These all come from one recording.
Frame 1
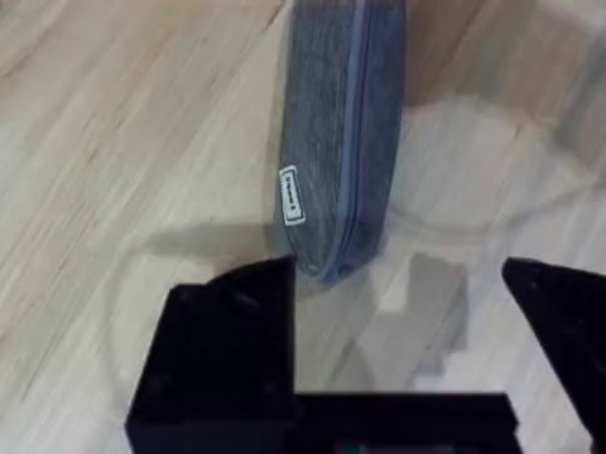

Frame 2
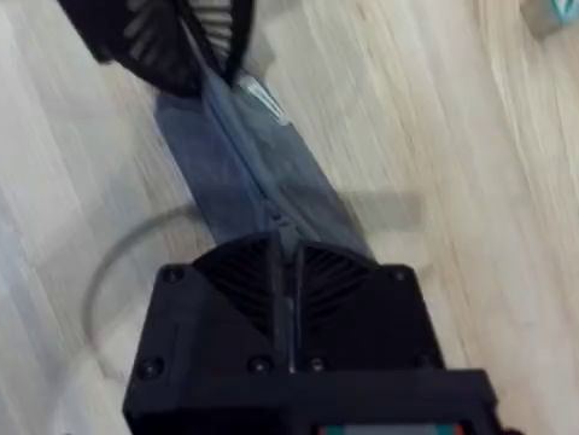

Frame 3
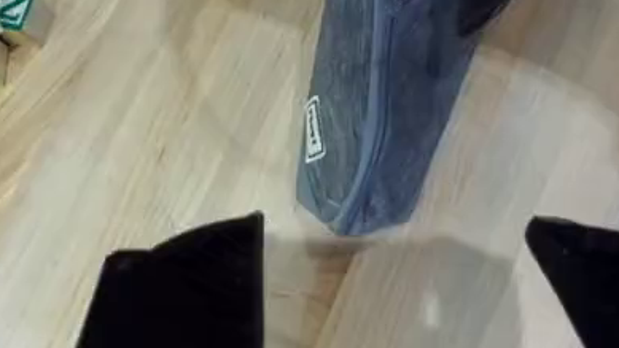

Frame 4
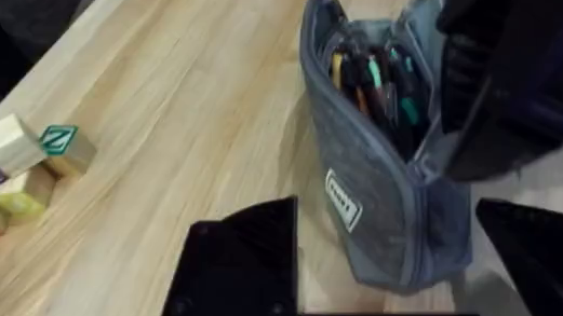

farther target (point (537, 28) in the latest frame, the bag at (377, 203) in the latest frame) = The bag at (377, 203) in the latest frame.
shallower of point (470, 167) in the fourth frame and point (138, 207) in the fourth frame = Point (470, 167) in the fourth frame.
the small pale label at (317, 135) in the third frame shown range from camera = 35.2 cm.
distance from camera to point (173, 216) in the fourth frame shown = 30.7 cm.
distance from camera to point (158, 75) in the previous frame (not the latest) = 40.1 cm.
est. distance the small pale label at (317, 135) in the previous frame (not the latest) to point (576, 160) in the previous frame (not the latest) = 16.9 cm.
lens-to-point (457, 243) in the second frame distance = 34.0 cm.
